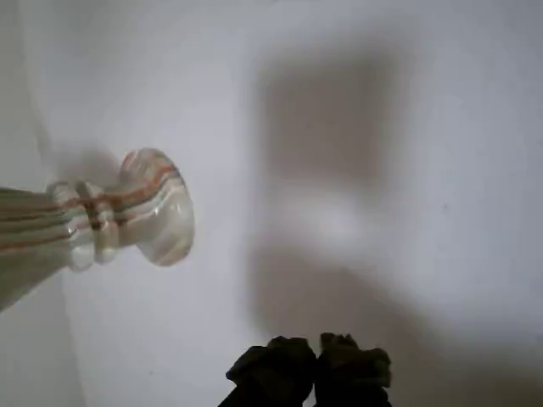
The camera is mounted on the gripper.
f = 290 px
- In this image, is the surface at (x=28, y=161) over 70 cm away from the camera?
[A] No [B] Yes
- [A] No
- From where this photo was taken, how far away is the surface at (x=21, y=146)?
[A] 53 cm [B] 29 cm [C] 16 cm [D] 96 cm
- [B] 29 cm
